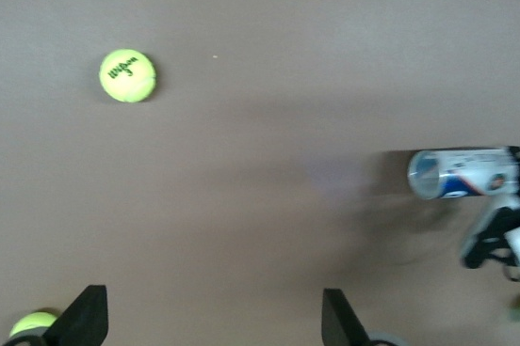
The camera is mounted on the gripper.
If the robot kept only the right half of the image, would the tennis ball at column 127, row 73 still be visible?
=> no
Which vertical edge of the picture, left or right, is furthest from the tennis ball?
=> right
